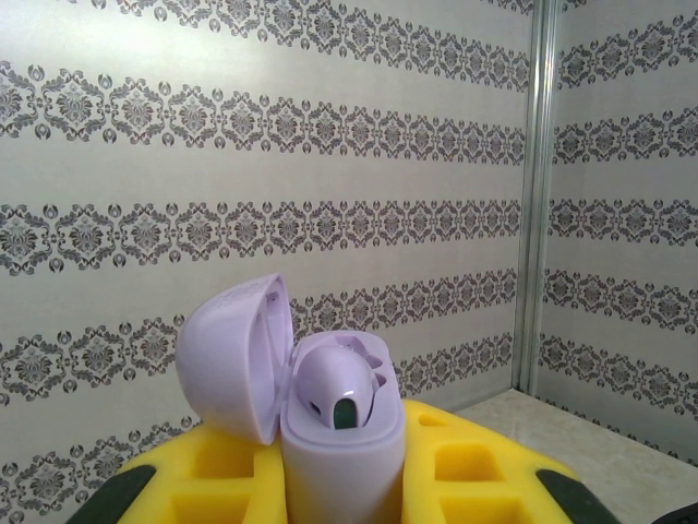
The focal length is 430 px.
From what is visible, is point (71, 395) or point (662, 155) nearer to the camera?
point (71, 395)

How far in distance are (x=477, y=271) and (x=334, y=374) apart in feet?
2.547

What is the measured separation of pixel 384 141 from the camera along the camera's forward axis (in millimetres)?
651

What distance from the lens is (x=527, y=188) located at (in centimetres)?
83.3

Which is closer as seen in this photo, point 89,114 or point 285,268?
point 89,114

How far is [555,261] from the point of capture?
822mm

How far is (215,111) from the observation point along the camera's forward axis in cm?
51.3

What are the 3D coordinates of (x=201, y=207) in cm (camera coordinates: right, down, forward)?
(-17.0, -7.0, 51.9)

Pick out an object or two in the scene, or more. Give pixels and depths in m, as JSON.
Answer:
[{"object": "purple charging case", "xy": [340, 460], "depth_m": 0.060}]

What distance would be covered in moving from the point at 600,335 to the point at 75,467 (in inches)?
32.35

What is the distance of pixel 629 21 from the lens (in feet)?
2.236

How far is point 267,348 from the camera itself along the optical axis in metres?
0.076

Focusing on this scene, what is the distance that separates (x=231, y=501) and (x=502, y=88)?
85.3 cm

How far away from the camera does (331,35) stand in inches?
22.90

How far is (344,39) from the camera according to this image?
59.3 centimetres

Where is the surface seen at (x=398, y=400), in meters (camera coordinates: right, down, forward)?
(0.009, 0.022, 0.071)
